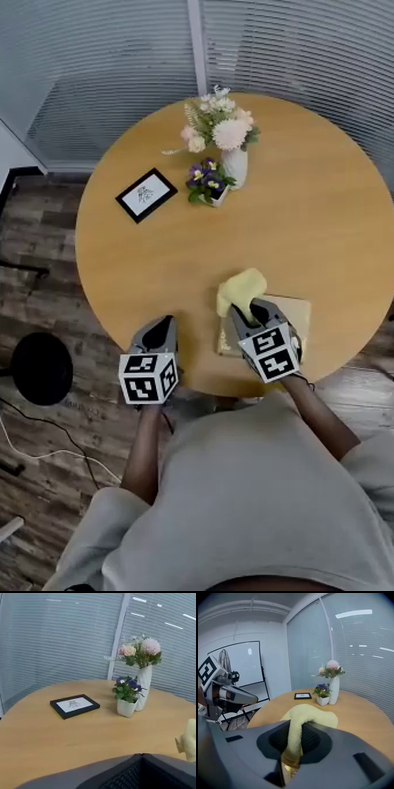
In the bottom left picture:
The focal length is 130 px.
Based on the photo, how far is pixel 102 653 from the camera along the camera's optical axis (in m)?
0.877

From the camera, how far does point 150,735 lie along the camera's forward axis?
1.198 feet

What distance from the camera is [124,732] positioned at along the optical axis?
37.2 cm

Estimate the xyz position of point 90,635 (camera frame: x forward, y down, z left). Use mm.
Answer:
(853, -378, 65)

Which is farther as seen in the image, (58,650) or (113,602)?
(58,650)

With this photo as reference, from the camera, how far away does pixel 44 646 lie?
94.6 centimetres

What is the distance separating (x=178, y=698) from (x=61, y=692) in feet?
2.275

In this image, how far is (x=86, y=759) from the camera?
0.278 m

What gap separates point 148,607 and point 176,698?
653 mm

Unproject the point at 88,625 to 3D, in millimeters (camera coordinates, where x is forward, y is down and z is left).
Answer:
(834, -442, 81)

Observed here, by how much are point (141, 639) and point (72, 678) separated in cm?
65.8

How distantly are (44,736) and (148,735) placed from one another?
0.299m

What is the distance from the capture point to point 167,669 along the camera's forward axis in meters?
0.818

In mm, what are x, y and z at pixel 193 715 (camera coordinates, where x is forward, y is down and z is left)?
(502, 126, -468)

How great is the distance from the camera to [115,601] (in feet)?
2.450

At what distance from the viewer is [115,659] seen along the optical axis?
0.436 meters

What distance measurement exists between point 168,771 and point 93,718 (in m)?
0.382

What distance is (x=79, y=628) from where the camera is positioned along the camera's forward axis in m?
0.854

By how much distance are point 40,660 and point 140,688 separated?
33.45 inches

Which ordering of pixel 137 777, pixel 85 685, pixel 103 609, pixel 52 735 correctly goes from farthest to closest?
pixel 103 609 → pixel 85 685 → pixel 52 735 → pixel 137 777

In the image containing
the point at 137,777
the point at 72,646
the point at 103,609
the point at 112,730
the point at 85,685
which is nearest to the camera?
the point at 137,777

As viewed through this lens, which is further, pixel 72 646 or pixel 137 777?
pixel 72 646
